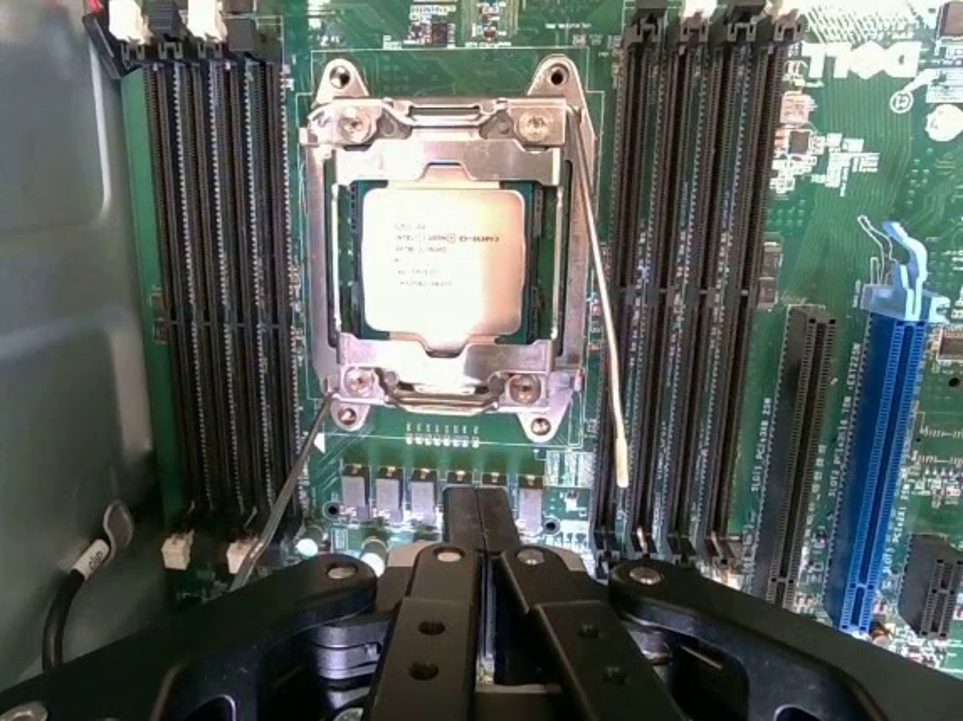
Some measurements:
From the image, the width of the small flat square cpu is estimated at 43 millimetres.
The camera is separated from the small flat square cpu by 175 millimetres.
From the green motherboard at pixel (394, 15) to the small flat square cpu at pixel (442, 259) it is 64 millimetres.
